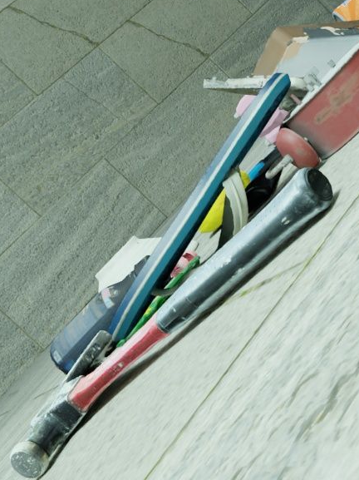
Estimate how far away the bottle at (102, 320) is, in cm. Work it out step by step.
Opposite edges: (148, 258), (51, 359)
Real size ≈ 15.6 cm
Size in pixels = √((148 - 51)² + (359 - 258)²) = 140 px
Focal length ≈ 760 px
Depth = focal length × real size / size in pixels = 760 × 15.6 / 140 = 84.7 cm
